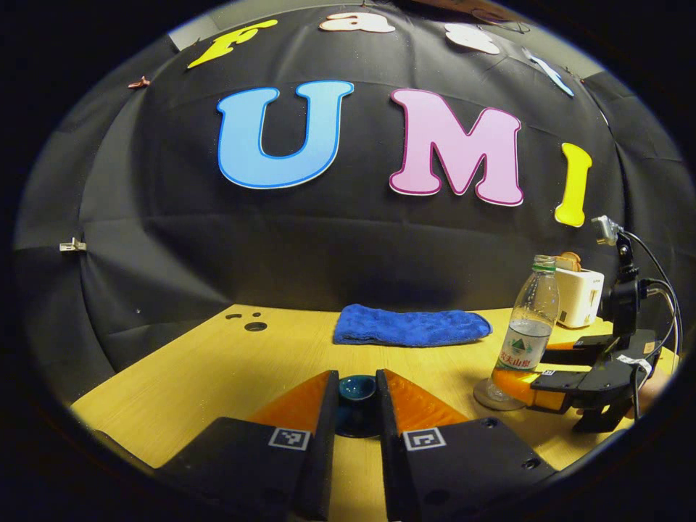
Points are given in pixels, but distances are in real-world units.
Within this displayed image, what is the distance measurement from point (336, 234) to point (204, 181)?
14.30 inches

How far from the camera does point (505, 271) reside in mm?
542

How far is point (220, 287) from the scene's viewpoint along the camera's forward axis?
60.8cm

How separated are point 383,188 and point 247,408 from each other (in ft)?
1.71

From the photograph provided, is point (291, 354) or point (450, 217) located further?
point (450, 217)

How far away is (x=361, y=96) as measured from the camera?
1.352ft

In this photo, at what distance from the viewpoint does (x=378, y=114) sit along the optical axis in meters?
0.43

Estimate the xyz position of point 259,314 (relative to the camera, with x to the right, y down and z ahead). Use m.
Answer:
(-0.245, 0.164, 0.598)

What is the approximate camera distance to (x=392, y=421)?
0.251ft

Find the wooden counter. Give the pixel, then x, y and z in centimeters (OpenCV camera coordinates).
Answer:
(214,377), at (-21.8, 21.1, 29.0)

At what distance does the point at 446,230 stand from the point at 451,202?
3.04 inches

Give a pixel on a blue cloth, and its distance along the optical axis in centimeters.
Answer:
(412, 326), 51.0 centimeters

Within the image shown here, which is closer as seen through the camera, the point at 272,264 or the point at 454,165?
the point at 454,165

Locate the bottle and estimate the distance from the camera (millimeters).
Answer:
(528, 326), 195 millimeters

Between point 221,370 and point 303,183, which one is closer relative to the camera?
point 221,370

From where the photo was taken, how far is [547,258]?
0.632ft

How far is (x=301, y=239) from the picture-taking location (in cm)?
53.9

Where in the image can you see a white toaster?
(578, 296)

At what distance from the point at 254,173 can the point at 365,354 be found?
19.00 inches

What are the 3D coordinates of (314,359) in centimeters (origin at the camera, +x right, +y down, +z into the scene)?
(-6.3, 20.3, 39.0)

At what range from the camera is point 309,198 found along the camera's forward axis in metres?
0.50

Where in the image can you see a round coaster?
(483, 394)

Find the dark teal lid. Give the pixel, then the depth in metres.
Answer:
(357, 389), 0.121 metres
